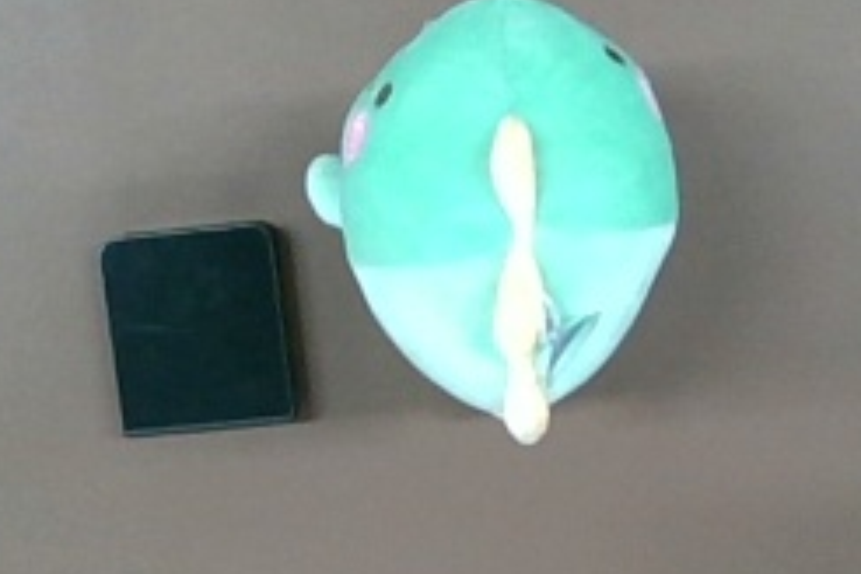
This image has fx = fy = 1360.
Input: What's the green plush dinosaur's width?
1. 104 mm
2. 70 mm
Output: 1.
Input: From where this photo was taken, how far away is the green plush dinosaur?
1. 376 mm
2. 744 mm
Output: 1.
